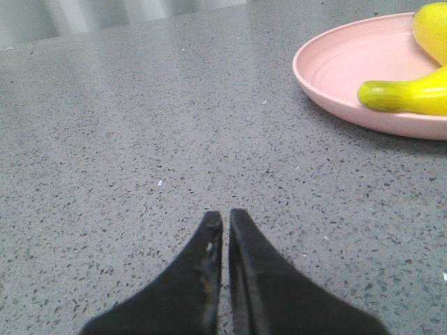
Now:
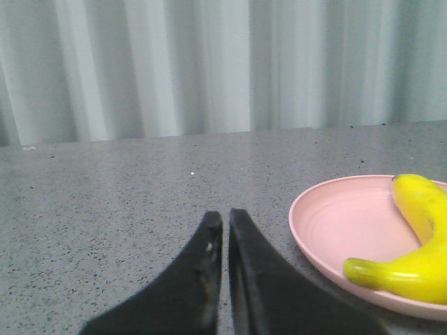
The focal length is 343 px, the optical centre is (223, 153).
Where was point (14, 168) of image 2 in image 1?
out of view
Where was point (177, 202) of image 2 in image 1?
[168, 75]
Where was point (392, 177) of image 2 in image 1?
[412, 14]
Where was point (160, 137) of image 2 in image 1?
[147, 21]
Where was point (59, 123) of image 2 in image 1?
[33, 16]
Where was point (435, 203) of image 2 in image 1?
out of view
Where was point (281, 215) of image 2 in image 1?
[285, 73]
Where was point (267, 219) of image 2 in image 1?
[269, 78]
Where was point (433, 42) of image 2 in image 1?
out of view
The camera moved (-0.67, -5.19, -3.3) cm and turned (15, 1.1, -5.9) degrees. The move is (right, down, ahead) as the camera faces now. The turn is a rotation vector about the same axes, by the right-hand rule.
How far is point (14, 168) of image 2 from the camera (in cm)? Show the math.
Match in image 1: out of view, so can't triangulate
Depth ≈ 57.1 cm
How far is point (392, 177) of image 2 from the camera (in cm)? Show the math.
Match in image 1: (412, 14)
Lens distortion: small
Without the rotation = (412, 14) rotated by (-15, -1.1, 5.9) degrees = (401, 129)
Parallax in y = 129 - 177 = -48 px
Pixels from centre = 129 - 153 = -24 px
Depth = (focal length × move down - pixels from centre × move ahead) / parallax = (343 × (-5.19) - (-24) × (-3.3)) / (-48) = (-1780.17 - 79.2) / (-48) = -1859.37 / (-48) = 38.7 cm
